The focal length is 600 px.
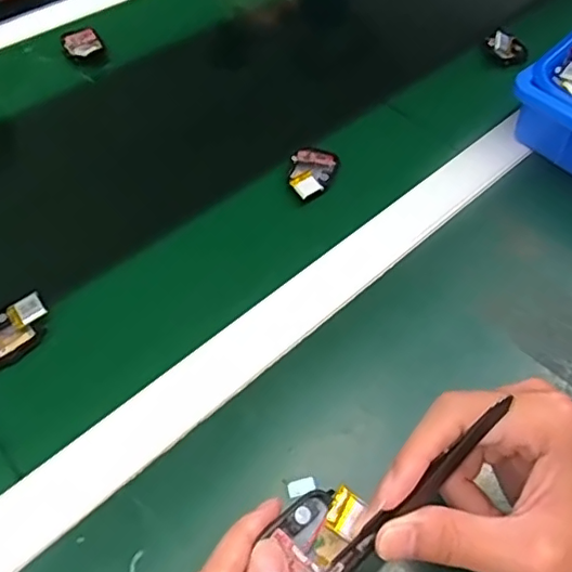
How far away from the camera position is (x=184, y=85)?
1373mm

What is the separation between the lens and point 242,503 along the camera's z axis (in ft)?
1.193

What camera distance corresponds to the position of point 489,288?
43.2cm

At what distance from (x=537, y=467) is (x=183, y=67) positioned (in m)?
1.279

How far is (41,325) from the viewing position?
0.421 meters

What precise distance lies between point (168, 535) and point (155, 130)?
1.168 meters

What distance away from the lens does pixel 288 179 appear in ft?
1.615

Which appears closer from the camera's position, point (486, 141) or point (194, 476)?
point (194, 476)

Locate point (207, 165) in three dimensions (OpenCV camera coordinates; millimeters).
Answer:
(-191, -297, 1467)

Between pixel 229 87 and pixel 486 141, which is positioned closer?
pixel 486 141

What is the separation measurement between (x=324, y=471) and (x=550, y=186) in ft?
1.022

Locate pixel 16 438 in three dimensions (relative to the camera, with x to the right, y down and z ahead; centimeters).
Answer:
(-15.9, 8.8, 38.3)

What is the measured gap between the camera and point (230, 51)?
1362 mm

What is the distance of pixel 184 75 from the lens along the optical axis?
1.360 metres

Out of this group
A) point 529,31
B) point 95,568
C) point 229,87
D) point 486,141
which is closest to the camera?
point 95,568

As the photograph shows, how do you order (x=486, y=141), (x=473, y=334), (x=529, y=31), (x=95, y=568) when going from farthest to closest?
(x=529, y=31), (x=486, y=141), (x=473, y=334), (x=95, y=568)

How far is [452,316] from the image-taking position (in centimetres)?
41.7

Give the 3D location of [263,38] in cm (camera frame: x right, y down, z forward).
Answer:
(-5.3, -58.4, 137.3)

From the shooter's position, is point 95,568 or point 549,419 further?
point 95,568

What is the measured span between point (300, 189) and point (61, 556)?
0.287 meters

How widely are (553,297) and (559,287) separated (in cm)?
1.2

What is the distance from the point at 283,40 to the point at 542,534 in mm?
1356

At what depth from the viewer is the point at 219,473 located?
0.371 meters
